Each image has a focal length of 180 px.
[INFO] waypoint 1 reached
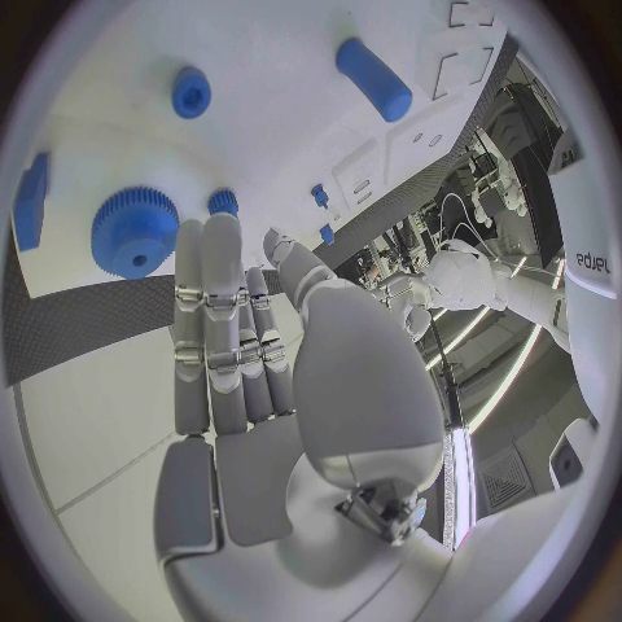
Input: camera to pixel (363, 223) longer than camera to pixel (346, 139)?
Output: Yes.
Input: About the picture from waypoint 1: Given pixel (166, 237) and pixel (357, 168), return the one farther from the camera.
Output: pixel (357, 168)
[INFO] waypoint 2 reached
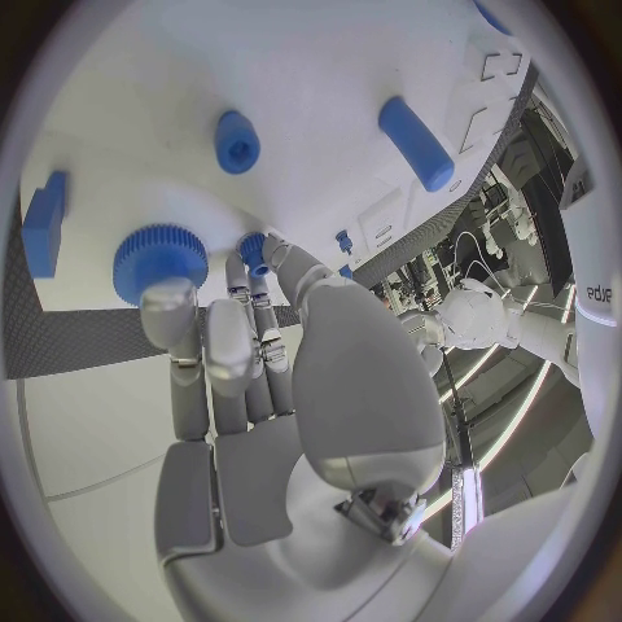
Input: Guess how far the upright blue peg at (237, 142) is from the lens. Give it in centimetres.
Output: 3.7
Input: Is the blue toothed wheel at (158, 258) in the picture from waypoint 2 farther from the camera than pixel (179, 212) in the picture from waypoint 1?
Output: No.
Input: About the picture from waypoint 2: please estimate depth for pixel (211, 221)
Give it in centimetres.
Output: 8.6
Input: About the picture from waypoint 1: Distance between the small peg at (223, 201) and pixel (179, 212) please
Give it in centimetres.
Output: 3.2
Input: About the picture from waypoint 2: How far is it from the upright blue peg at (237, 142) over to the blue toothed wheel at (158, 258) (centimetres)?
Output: 6.6
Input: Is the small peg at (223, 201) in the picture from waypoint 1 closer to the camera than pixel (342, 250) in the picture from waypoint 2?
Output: Yes.
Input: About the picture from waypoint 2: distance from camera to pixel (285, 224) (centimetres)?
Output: 12.3
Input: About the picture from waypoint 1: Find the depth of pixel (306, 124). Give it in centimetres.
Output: 8.9
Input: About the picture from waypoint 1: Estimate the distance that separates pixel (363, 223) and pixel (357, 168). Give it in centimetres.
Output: 24.1
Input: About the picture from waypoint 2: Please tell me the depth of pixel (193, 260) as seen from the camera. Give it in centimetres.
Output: 8.9
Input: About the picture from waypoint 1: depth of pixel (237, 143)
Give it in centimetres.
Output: 7.9
